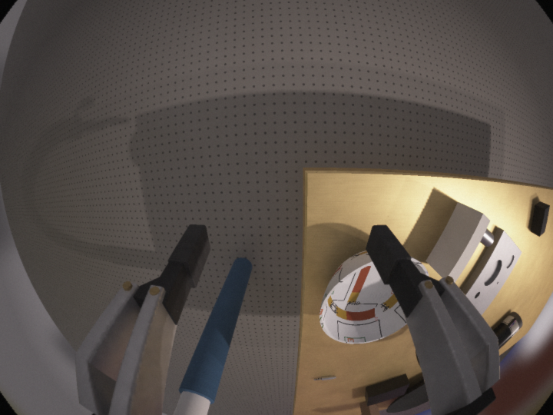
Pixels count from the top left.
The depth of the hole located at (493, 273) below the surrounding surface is 0.8 cm.
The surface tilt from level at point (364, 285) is 0°.
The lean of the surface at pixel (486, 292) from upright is 90°.
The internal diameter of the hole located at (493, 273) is 4.8 cm.
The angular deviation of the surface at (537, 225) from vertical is 1°.
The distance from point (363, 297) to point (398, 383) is 30.9 cm.
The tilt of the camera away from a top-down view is 17°.
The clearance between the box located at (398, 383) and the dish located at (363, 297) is 26.0 cm.
